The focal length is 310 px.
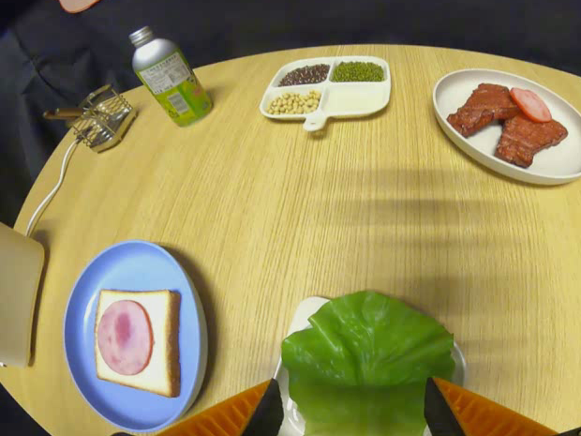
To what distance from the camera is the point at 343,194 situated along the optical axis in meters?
0.281

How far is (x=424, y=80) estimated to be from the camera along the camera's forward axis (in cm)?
35.1

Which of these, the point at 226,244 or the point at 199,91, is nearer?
the point at 226,244

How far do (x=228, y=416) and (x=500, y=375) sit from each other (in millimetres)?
194

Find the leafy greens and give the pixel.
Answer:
(364,372)

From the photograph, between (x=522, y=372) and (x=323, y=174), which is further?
(x=323, y=174)

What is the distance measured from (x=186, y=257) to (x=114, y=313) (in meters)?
0.100

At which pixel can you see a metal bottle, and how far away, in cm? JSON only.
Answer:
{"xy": [170, 77], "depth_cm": 33.6}

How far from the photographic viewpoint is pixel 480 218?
22.8 centimetres

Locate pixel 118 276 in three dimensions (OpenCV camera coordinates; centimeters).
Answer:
(-19.3, 6.3, 29.6)

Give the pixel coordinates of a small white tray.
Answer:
[305,318]

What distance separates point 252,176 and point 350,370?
24.3 centimetres

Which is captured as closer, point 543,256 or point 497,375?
point 497,375

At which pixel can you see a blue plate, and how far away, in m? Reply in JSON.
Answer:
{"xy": [140, 264], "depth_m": 0.292}

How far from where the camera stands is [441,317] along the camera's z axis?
196mm

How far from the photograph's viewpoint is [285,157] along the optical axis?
330mm

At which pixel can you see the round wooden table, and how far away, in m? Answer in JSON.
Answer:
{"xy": [570, 288], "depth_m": 0.169}

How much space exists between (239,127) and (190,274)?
219mm

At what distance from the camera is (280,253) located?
0.881 ft

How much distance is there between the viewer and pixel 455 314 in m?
0.194

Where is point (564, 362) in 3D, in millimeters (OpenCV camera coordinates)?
(208, 122, 140)

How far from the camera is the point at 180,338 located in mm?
238
